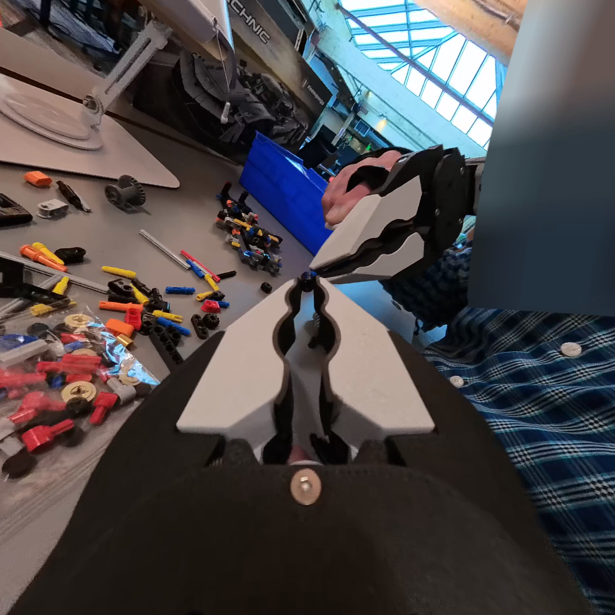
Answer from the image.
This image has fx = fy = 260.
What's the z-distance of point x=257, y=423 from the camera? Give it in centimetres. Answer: It's roughly 6.7 cm from the lens.
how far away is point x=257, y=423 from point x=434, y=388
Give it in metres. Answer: Straight line: 0.050 m.
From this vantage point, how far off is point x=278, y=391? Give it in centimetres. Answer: Somewhere near 7.2 cm.
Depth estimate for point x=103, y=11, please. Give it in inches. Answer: The depth is 110.9 in.
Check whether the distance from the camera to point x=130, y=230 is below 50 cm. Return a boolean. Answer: true
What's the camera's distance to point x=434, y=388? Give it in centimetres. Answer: Point x=434, y=388 sits about 7.3 cm away.
